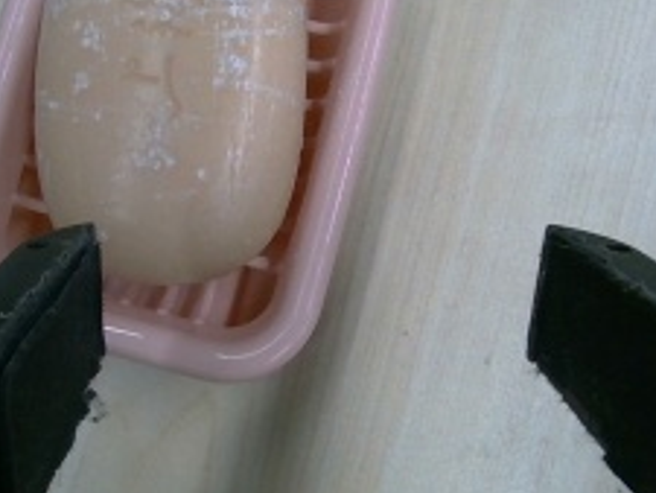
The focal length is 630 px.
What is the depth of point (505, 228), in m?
0.16
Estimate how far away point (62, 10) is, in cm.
13.0
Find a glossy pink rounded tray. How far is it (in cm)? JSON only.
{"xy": [217, 331], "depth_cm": 13.7}
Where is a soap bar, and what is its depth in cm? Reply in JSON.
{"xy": [170, 62], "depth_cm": 12.5}
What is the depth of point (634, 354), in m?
0.08
